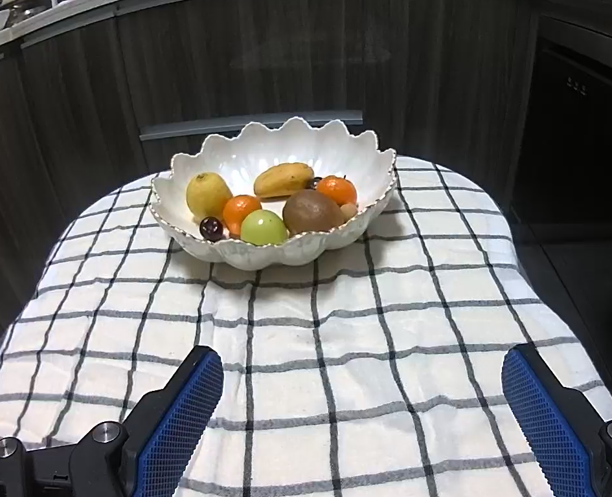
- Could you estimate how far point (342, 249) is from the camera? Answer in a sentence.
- I'd estimate 42.8 cm.
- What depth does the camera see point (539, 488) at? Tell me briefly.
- Somewhere near 19.8 cm.
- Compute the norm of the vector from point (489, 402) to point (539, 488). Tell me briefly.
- ~8.1 cm
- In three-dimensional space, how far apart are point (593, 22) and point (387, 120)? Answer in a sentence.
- I get 53.6 cm.
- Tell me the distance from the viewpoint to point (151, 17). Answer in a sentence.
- The depth is 78.8 cm.
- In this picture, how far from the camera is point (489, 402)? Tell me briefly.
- 26.3 cm from the camera.
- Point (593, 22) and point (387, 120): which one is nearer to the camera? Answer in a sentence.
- Point (593, 22) is closest.
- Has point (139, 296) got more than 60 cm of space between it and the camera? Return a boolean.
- False
